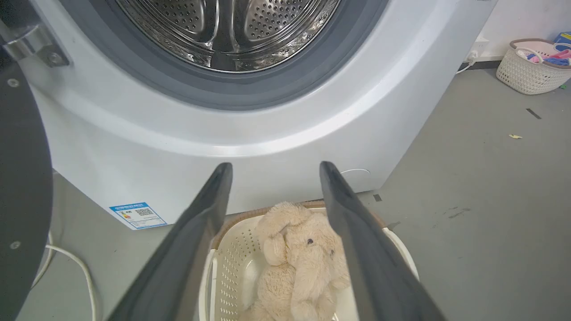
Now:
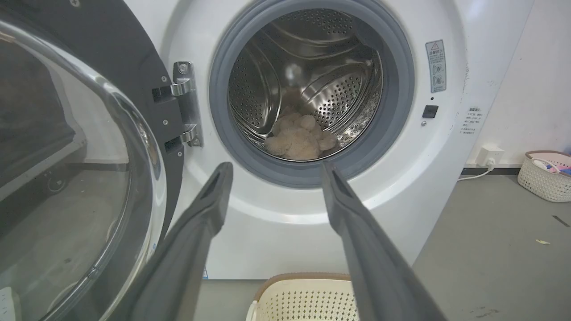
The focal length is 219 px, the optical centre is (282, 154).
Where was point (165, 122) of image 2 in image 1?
out of view
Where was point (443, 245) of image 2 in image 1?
[417, 150]
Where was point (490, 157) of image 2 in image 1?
[473, 49]
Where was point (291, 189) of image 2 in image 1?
[235, 113]
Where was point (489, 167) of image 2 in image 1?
[470, 62]
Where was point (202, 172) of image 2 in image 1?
[93, 107]
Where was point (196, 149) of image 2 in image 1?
[63, 71]
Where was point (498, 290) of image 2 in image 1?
[469, 190]
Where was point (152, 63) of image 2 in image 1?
out of view
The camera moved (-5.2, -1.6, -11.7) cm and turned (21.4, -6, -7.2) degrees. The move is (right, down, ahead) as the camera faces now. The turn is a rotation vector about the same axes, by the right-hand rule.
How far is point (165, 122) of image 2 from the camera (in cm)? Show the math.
Match in image 1: out of view, so can't triangulate
Depth ~ 29.7 cm
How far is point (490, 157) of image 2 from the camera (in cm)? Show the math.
Match in image 1: (473, 49)
Lens distortion: too large to triangulate
Depth ~ 99.5 cm
